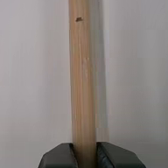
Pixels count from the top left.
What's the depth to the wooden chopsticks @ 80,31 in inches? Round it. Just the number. 5
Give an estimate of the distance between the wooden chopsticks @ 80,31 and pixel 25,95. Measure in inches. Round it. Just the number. 1
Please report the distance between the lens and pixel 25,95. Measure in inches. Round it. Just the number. 5
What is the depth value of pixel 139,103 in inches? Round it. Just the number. 5
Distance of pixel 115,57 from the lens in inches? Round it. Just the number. 5
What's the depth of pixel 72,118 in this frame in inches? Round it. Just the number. 4
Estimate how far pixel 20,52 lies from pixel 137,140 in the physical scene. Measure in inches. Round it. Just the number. 2
